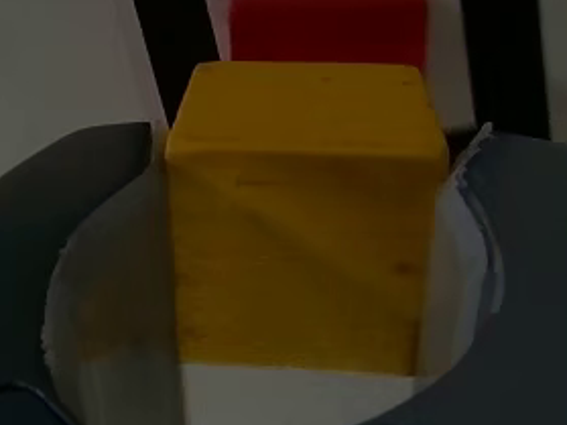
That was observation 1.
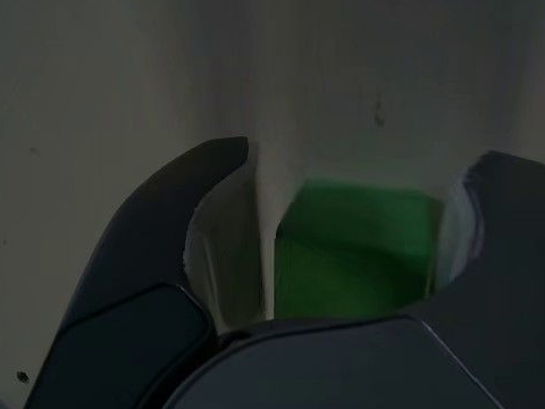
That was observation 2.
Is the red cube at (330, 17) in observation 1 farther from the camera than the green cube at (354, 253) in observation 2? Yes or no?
yes

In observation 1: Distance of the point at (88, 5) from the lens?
about 7.9 inches

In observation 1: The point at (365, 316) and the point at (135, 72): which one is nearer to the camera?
the point at (365, 316)

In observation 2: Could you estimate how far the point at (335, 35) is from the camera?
about 5.1 inches

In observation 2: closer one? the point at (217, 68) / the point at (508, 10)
the point at (508, 10)

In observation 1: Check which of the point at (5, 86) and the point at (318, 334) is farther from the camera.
the point at (5, 86)

